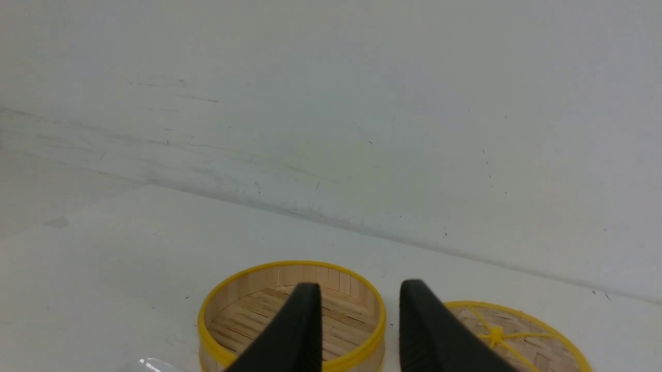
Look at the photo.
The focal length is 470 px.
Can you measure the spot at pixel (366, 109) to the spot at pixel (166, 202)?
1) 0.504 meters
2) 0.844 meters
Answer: 1
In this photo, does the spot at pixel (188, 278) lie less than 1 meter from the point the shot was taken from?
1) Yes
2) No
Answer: 1
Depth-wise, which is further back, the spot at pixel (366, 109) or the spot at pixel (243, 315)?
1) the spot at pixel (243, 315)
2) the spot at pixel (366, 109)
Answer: 2
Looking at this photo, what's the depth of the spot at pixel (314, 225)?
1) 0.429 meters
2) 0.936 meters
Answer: 2
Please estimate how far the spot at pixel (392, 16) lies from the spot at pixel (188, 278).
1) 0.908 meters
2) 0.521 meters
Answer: 2
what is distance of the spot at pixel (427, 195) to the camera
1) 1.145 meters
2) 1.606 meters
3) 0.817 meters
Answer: 3
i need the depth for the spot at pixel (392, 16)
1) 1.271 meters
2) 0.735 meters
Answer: 2
